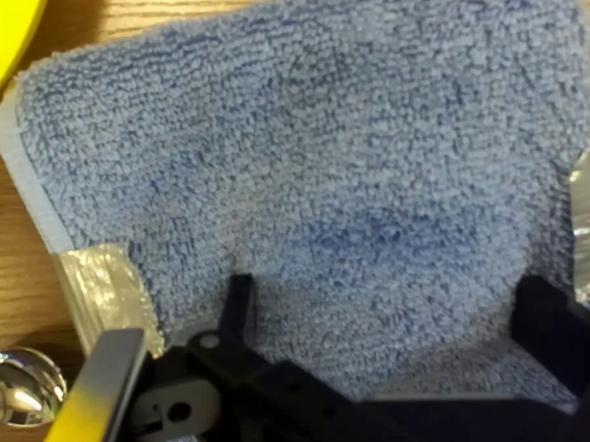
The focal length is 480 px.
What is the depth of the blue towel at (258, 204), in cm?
15.8
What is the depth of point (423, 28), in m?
0.143
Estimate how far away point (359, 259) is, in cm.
16.3
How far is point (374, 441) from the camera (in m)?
0.074
